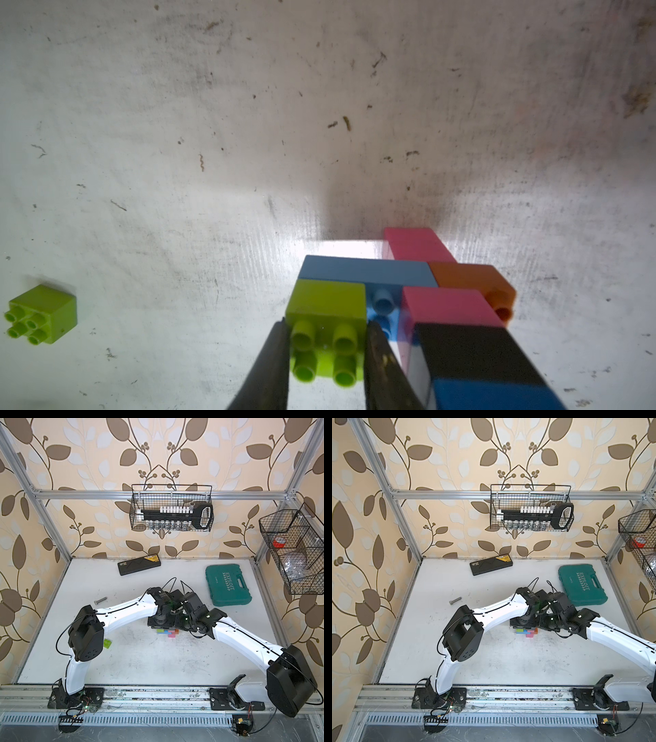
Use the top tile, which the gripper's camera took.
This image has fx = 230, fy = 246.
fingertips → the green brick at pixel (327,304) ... 1.5cm
